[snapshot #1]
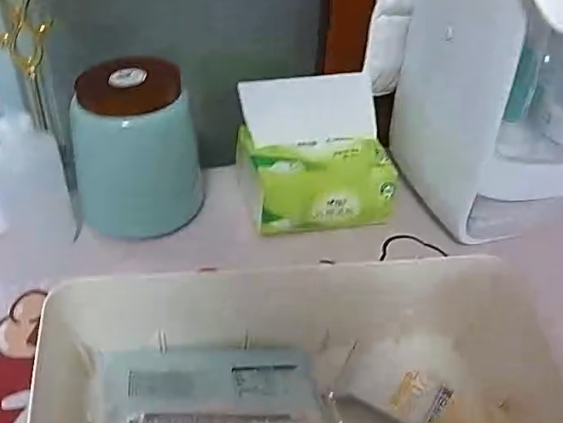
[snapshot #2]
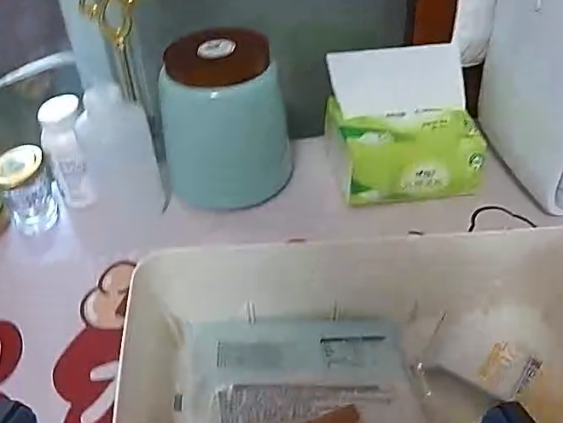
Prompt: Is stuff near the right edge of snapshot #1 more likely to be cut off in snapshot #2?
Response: Yes

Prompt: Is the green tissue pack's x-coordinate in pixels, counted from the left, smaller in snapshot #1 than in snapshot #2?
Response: Yes

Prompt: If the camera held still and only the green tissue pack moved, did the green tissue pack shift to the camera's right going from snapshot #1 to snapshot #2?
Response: Yes

